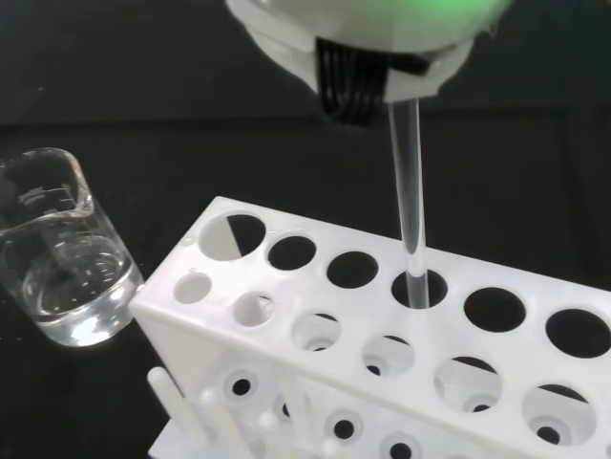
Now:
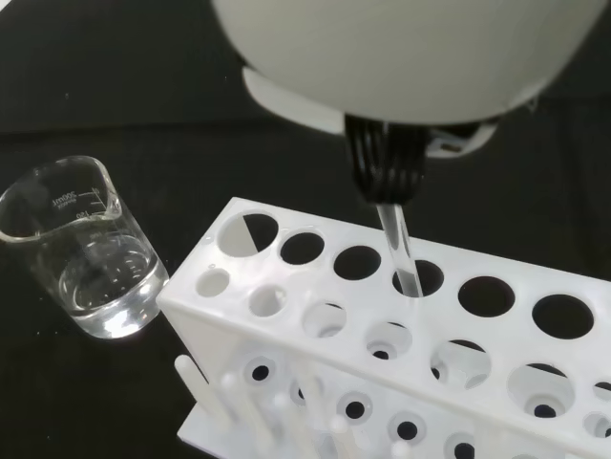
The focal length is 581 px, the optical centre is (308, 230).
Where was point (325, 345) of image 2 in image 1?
[316, 359]
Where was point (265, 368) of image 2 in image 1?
[247, 382]
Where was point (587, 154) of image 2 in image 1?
[587, 163]
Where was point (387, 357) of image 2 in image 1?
[379, 372]
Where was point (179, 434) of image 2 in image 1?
[150, 452]
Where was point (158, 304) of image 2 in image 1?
[131, 310]
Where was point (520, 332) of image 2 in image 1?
[533, 349]
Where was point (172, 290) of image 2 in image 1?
[147, 295]
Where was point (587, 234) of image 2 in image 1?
[589, 246]
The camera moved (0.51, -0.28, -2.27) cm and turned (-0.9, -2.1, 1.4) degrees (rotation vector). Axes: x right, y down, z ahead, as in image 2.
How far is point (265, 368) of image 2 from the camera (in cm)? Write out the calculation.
Same point in image 1: (247, 382)
Lens distortion: small
With the camera's turn undone = (247, 382) rotated by (0.9, 2.1, -1.4) degrees = (272, 373)
Parallax in x = 272 - 265 = 7 px, too small to triangulate
Estimated depth ≈ 33.4 cm
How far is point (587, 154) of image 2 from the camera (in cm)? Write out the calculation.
Same point in image 1: (587, 163)
Lens distortion: small
With the camera's turn undone = (587, 163) rotated by (0.9, 2.1, -1.4) degrees = (612, 145)
Parallax in x = 612 - 587 = 25 px
Pixels from centre = 612 - 308 = 304 px
Depth = (focal length · move right - pixels from centre · move ahead) / parallax = (581 · 0.51 - 304 · (-2.27)) / 25 = (296.31 - (-690.08)) / 25 = 986.39 / 25 = 39.5 cm
